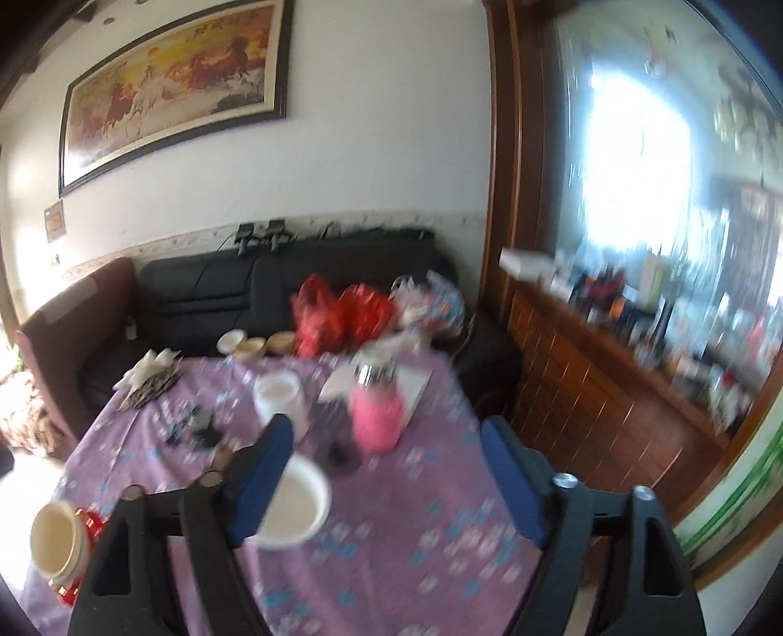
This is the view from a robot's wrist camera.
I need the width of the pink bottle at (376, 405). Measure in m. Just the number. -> 0.088
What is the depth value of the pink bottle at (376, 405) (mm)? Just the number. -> 450
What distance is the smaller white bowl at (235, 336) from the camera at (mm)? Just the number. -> 1360
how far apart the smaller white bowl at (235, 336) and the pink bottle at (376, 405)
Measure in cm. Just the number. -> 117.5
